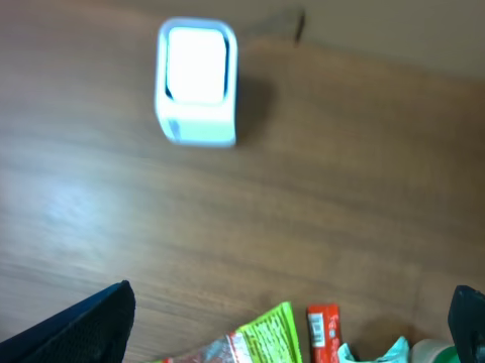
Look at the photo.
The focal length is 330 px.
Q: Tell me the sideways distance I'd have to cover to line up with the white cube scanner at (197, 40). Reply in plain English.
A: 11 centimetres to the left, roughly.
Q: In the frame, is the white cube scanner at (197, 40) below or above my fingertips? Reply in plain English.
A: The white cube scanner at (197, 40) appears above the fingertips in the frame.
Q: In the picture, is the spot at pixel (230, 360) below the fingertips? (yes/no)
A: Yes.
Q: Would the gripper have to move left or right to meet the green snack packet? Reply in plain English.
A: Left for the green snack packet.
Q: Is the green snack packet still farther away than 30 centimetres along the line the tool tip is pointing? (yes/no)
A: no
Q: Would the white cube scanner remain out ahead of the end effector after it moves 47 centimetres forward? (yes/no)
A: no
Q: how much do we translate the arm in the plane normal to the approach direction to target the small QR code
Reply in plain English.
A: Approximately 3 centimetres to the right and 22 centimetres down.
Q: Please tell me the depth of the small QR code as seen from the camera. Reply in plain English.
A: Around 36 centimetres.
